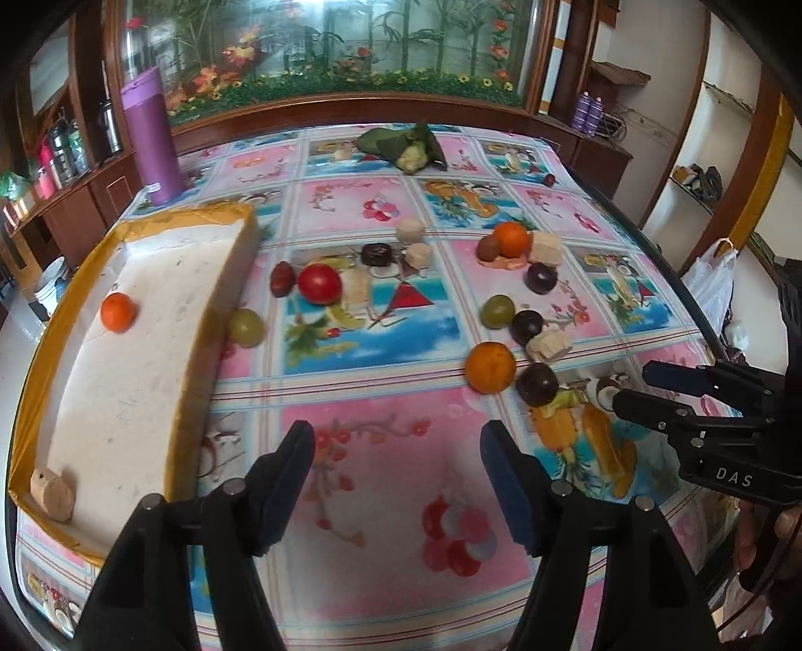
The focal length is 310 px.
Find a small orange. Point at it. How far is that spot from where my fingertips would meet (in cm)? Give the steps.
Where the fingertips would meet: at (395, 425), depth ≈ 13.1 cm
Small orange: at (491, 362), depth ≈ 17.0 cm
Forward = object depth − fingertip depth = 17.0 − 13.1 = 3.9 cm
Right of the fingertips ≈ 5.5 cm
Down from the fingertips ≈ -2.5 cm
Distance = √(forward² + right² + down²) = √(3.9² + 5.5² + (-2.5)²) = 7.2 cm
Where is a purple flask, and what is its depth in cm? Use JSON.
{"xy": [580, 111], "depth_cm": 91.0}
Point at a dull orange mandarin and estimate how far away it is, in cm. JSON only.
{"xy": [514, 238], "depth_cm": 25.3}
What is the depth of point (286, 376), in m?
0.186
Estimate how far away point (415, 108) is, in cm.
95.5
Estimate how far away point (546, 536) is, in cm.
6.0
